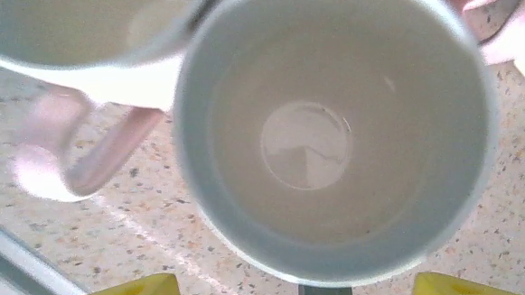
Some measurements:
Q: Moving the gripper 2 in ahead, are its fingertips carried past the mug located at x=67, y=34? Write 1 for yes and 0 for no.
A: 0
Q: Up or down in the image: which way must the mug located at x=67, y=34 move to reach the pink handle located at x=57, y=115?
A: Down
Q: What's the sideways direction that gets the gripper clear of the pink handle located at x=57, y=115?
A: Right
Q: State whether the mug located at x=67, y=34 appears to the right or left of the fingertips in the image.
A: Left
Q: fingertips short of the pink handle located at x=57, y=115 after moving the gripper 0.45 in forward? Write 1 for yes and 0 for no.
A: 1
